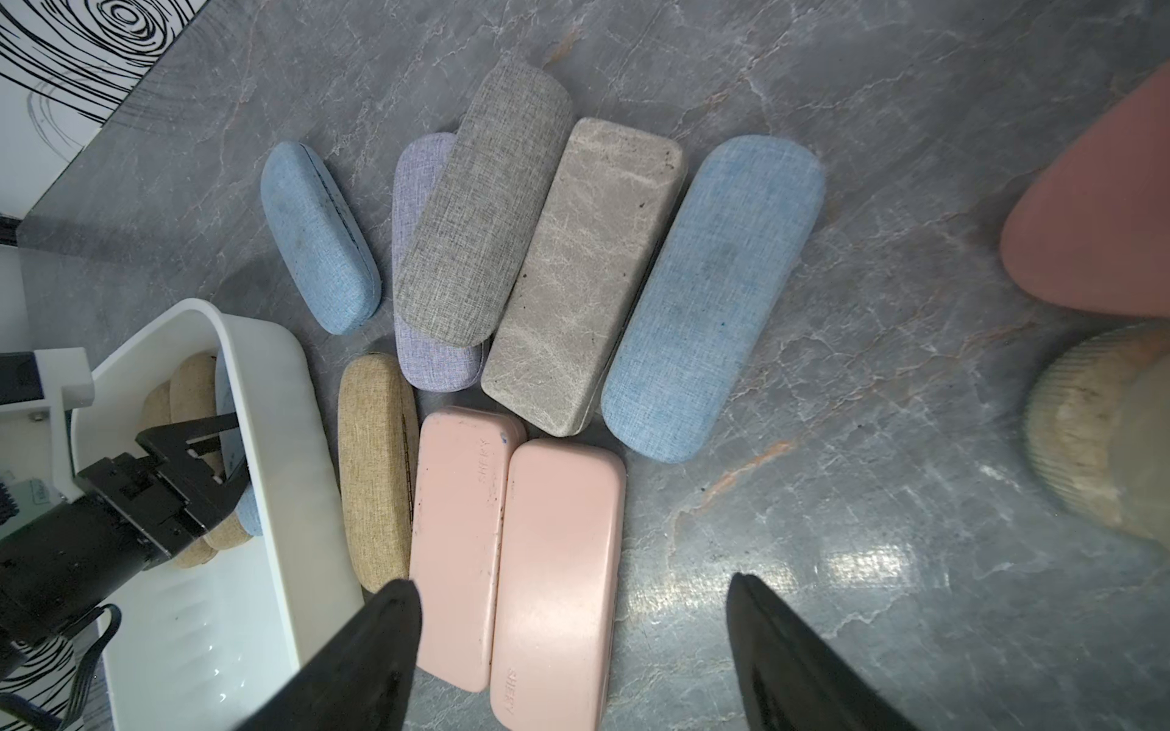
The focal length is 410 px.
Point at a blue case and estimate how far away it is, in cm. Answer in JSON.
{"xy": [741, 229], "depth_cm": 19.1}
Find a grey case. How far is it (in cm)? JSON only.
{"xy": [623, 169], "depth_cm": 21.7}
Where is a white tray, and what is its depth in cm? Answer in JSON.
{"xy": [225, 625], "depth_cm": 39.7}
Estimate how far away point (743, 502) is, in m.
0.23
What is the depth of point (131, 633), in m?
0.36
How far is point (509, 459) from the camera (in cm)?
25.2
